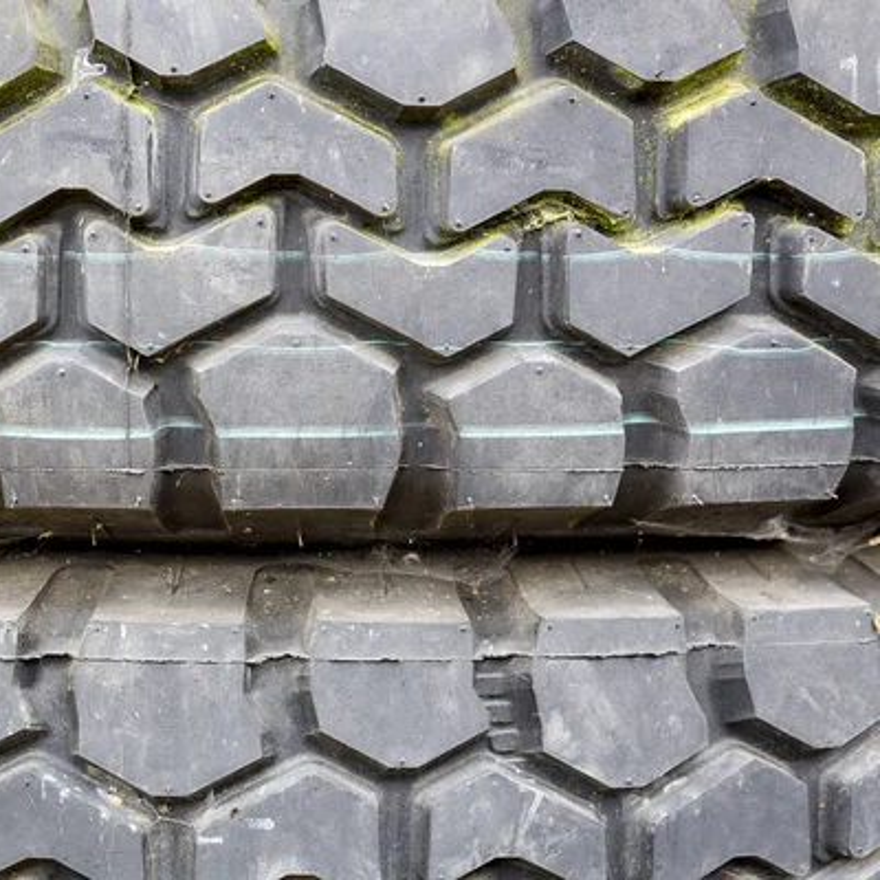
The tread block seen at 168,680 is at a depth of 65.8 cm.
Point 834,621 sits 67.6 cm from the camera.
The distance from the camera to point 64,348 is 64.7 cm.
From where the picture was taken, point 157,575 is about 69.4 cm away.
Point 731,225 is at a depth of 64.7 cm.
